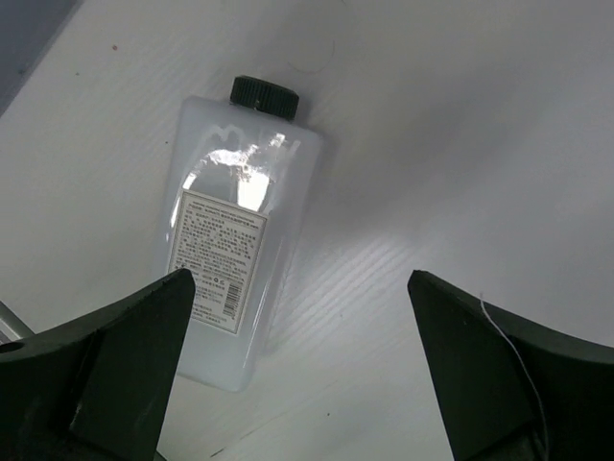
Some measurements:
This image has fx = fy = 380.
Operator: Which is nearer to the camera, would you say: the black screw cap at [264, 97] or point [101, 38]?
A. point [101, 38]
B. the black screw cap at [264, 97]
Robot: B. the black screw cap at [264, 97]
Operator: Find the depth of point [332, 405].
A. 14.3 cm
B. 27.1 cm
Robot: B. 27.1 cm
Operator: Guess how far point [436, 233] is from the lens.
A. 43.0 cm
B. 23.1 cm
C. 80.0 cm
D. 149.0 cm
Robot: B. 23.1 cm
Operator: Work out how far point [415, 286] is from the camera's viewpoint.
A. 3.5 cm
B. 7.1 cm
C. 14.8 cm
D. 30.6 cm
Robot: C. 14.8 cm
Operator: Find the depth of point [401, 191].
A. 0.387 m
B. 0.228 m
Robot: B. 0.228 m
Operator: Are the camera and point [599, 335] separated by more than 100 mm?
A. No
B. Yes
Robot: B. Yes
